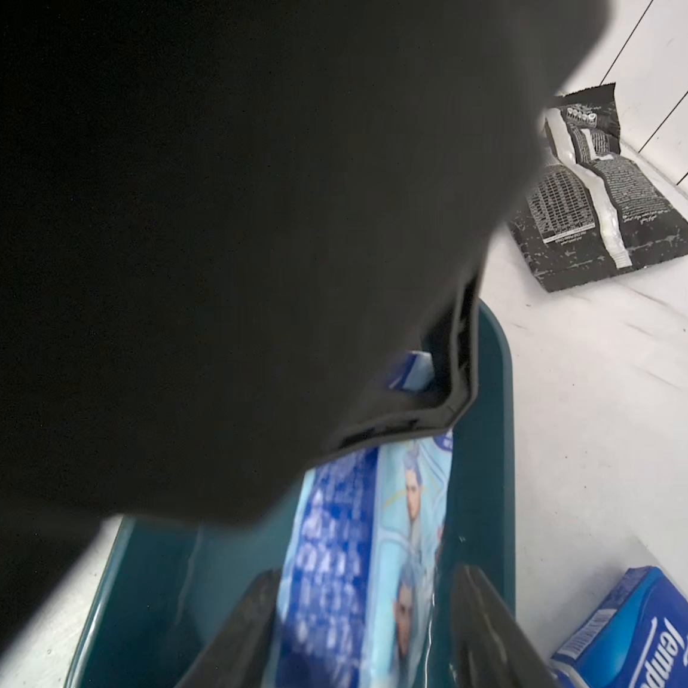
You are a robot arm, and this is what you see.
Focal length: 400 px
(1) One statement says the box at pixel (647, 663) is right of the image centre; another says it is left. Which should be rejected, the second or the first?
Solution: The second
(2) If someone looks at a mirrored copy of this photo, which side, right or left, should they search for the box at pixel (647, 663)?
Solution: Left
